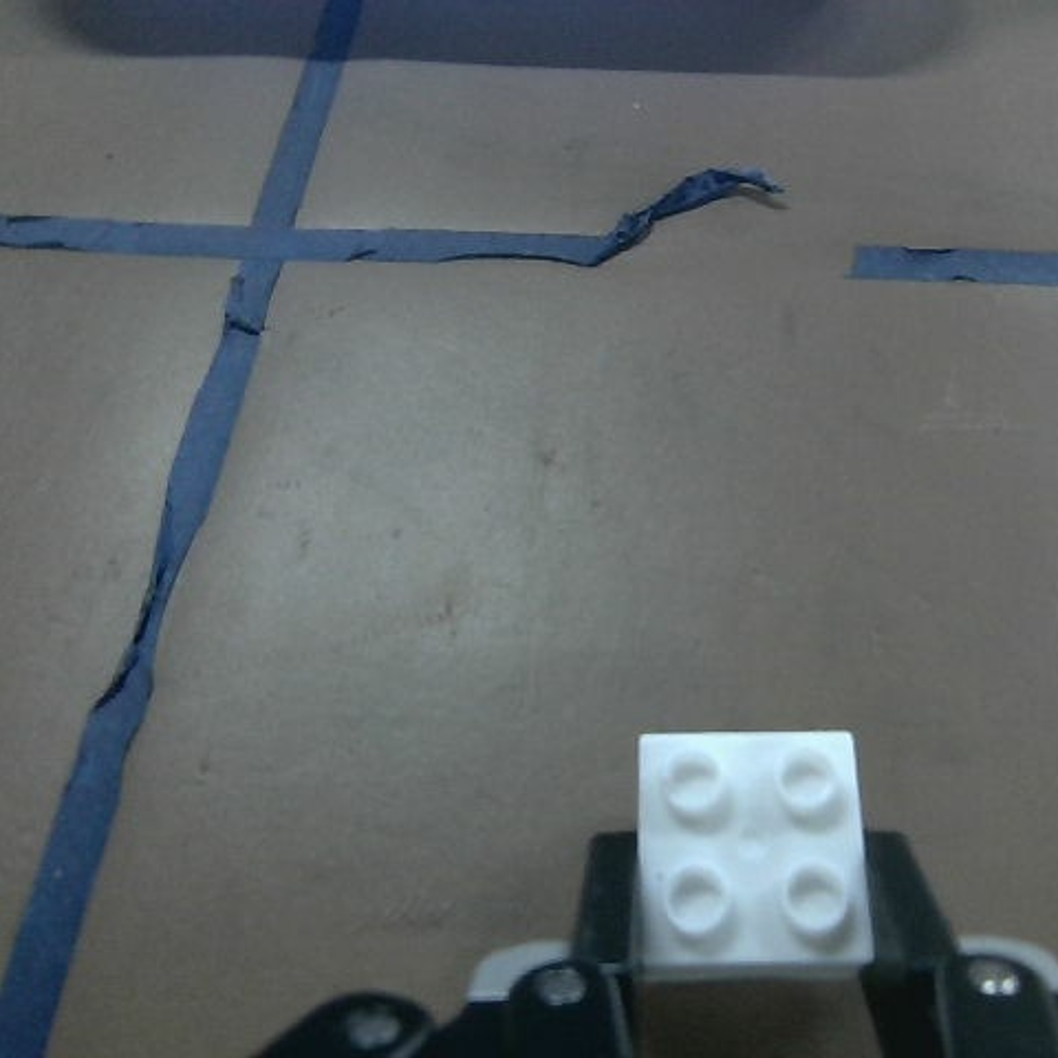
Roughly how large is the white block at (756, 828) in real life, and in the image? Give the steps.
Physical span ≈ 3.2 cm
Endpoints: (756, 735), (756, 975)
Span in the image = 975 - 735 = 240 px
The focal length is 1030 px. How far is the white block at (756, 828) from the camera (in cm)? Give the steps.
Depth = focal length · physical span / span in the image = 1030 · 3.2 / 240 = 13.7 cm
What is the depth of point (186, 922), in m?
0.166
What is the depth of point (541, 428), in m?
0.214
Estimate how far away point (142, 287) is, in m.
0.231
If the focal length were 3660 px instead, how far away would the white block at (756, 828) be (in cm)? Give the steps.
Depth = focal length · physical span / span in the image = 3660 · 3.2 / 240 = 48.8 cm
